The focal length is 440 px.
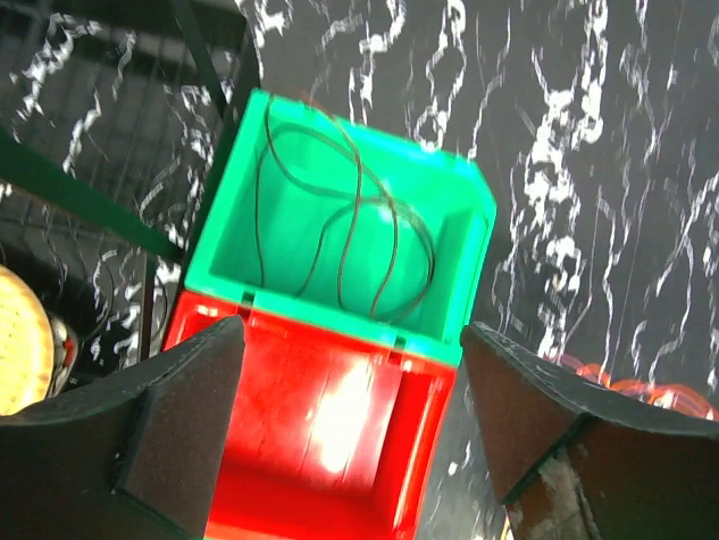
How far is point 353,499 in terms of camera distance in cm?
30.9

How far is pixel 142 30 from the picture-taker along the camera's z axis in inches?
12.40

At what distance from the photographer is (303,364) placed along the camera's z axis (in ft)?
1.043

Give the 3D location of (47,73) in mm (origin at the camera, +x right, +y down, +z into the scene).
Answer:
(-224, -141, 316)

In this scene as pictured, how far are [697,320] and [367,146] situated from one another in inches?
12.80

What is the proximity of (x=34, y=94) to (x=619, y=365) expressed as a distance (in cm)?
48.9

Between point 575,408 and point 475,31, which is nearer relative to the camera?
point 575,408

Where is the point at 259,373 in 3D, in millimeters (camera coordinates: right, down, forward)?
(-71, 73, 312)

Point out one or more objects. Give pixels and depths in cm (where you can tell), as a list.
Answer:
- red bin [327, 441]: 31.5 cm
- single dark cable [351, 224]

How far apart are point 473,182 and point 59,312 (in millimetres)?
289

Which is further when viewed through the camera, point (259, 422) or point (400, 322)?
point (400, 322)

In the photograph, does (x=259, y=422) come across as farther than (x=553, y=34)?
No

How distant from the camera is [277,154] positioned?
0.303 metres

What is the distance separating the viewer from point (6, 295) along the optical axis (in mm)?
246

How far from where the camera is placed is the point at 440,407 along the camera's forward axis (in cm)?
28.9

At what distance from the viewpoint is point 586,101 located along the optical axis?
38.0 centimetres

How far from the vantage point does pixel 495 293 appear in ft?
1.141

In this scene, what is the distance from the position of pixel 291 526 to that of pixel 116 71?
331 millimetres
